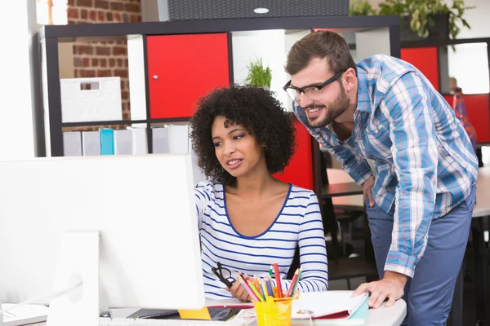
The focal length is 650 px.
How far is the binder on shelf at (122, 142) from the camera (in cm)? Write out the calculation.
Edge pixels: (123, 129), (123, 154)
Physical span parallel to the image plane ≈ 12.0 cm
Span in the image = 154 - 129 = 25 px
Distance from the camera = focal length × physical span / span in the image = 650 × 12.0 / 25 = 312.0 cm
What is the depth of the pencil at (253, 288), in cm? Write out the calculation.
Edge pixels: (247, 277), (263, 301)
Physical span parallel to the image plane ≈ 5.7 cm
Span in the image = √((263 - 247)² + (301 - 277)²) = 29 px
Distance from the camera = focal length × physical span / span in the image = 650 × 5.7 / 29 = 127.8 cm
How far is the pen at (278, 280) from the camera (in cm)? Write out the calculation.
Edge pixels: (274, 262), (281, 297)
Physical span parallel to the image plane ≈ 7.1 cm
Span in the image = √((281 - 274)² + (297 - 262)²) = 36 px
Distance from the camera = focal length × physical span / span in the image = 650 × 7.1 / 36 = 128.2 cm
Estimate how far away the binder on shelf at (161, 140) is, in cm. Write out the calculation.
Edge pixels: (160, 127), (160, 153)
Physical span parallel to the image plane ≈ 12.7 cm
Span in the image = 153 - 127 = 26 px
Distance from the camera = focal length × physical span / span in the image = 650 × 12.7 / 26 = 317.5 cm
